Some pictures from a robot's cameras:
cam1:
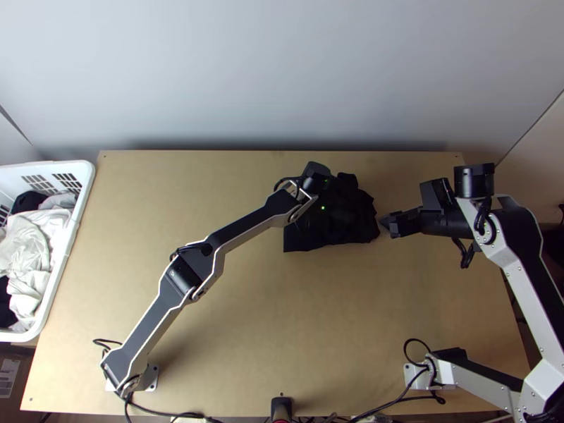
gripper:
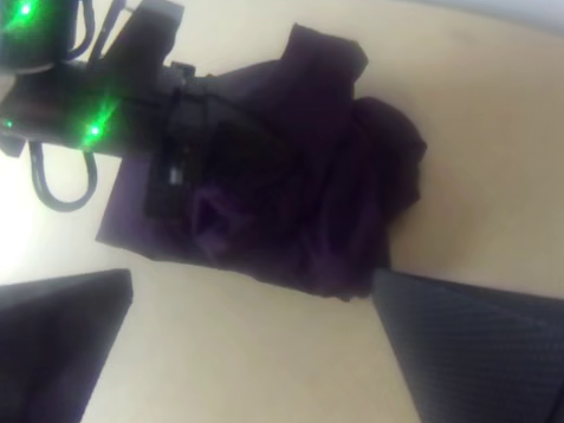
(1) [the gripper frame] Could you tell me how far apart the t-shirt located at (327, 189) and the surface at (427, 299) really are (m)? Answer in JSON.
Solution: {"result_m": 0.199}
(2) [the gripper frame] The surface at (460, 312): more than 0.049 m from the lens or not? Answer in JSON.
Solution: {"result": true}
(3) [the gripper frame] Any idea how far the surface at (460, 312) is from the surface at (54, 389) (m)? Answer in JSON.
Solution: {"result_m": 0.078}
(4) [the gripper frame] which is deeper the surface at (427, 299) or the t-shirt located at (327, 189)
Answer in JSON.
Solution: {"result": "t-shirt located at (327, 189)"}
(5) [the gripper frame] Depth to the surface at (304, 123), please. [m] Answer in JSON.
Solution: {"result_m": 0.265}
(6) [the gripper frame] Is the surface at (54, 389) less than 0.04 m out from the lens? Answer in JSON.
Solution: {"result": false}
